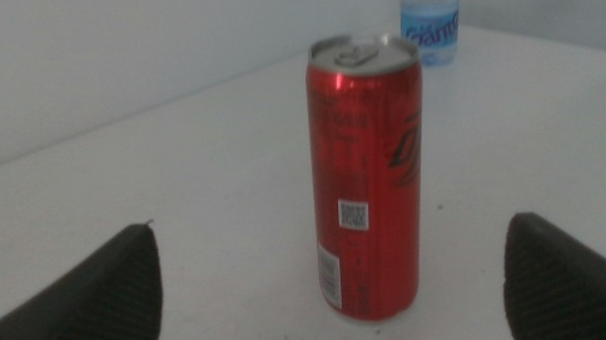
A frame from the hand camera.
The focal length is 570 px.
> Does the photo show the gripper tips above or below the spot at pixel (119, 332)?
above
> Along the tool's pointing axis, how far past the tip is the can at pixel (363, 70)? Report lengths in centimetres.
13.3 cm
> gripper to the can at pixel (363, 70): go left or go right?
right
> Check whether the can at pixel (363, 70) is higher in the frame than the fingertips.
yes
